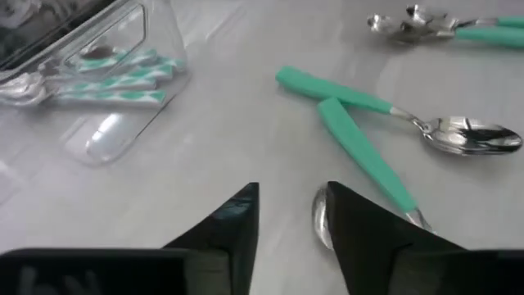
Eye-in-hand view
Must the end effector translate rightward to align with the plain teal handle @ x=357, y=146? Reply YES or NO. YES.
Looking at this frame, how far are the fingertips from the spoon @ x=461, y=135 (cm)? 16.2 cm.
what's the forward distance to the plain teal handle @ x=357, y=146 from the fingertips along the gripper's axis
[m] 0.094 m.
